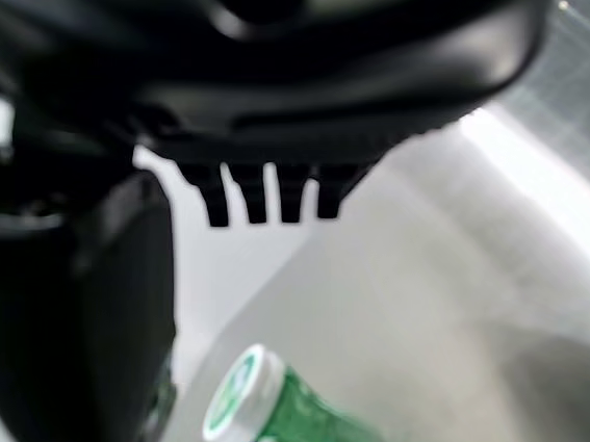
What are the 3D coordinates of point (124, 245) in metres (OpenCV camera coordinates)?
(-0.033, 0.005, 0.060)

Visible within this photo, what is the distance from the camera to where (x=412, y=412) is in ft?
0.686

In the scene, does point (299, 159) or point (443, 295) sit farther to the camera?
point (443, 295)

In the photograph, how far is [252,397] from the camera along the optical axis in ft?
0.446

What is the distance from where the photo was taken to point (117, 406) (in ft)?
0.211

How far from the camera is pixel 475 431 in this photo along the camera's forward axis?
164 mm

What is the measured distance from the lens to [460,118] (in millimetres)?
65

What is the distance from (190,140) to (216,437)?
0.431 feet

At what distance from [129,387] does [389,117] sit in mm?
79

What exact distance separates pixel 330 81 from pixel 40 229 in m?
0.053

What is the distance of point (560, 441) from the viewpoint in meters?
0.129

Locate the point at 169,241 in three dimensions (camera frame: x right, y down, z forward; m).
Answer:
(-0.030, 0.005, 0.073)

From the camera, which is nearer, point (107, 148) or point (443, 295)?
point (107, 148)

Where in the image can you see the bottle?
(292, 417)

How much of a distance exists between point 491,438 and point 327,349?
0.238 metres

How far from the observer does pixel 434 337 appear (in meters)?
0.235

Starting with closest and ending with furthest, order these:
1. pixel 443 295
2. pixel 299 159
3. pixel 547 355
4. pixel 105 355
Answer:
1. pixel 105 355
2. pixel 299 159
3. pixel 547 355
4. pixel 443 295

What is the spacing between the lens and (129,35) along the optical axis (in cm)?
4.6
